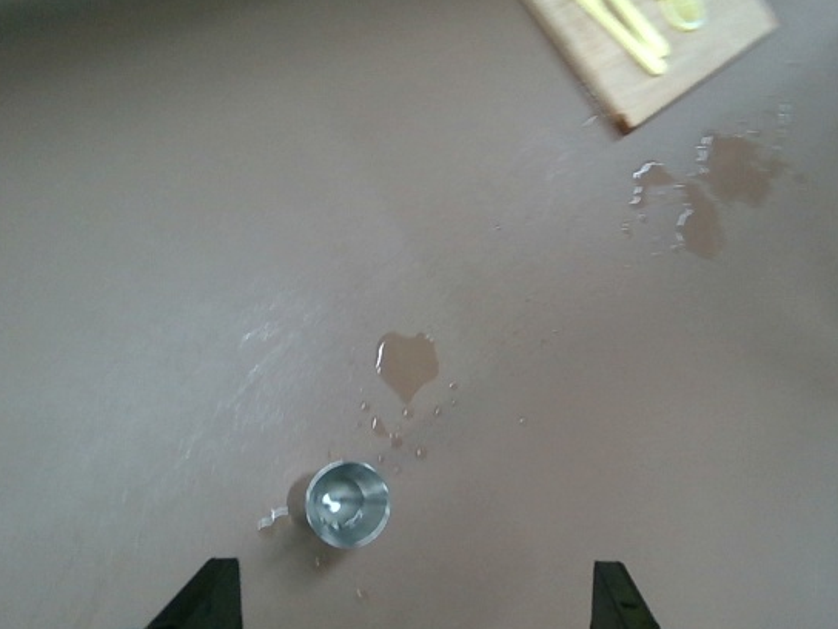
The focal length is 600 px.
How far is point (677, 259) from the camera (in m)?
0.629
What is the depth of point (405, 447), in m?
0.476
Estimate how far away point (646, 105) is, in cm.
63.6
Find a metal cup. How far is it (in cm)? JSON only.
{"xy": [347, 501], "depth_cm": 34.4}
